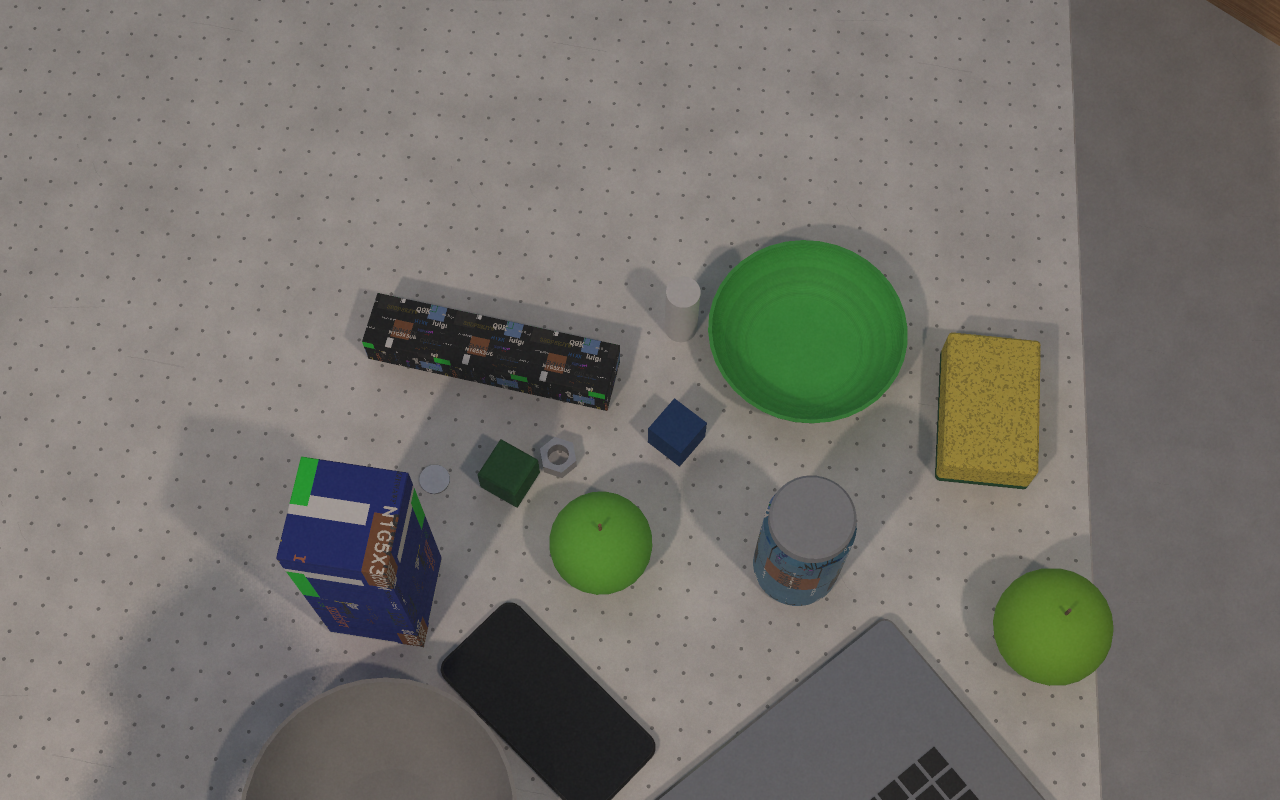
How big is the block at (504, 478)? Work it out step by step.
True span ≈ 3.9 cm
Edge pixels: (495, 495), (522, 451)
Span in pixels = √((522 - 495)² + (495 - 451)²) = 52 px
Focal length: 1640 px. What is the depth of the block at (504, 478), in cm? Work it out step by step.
Depth = focal length × true span / span in pixels = 1640 × 3.9 / 52 = 123.0 cm
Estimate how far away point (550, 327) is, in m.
1.304
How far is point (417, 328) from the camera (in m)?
1.264
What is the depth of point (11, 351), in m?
1.293
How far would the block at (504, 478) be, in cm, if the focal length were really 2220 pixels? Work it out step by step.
Depth = focal length × true span / span in pixels = 2220 × 3.9 / 52 = 166.5 cm
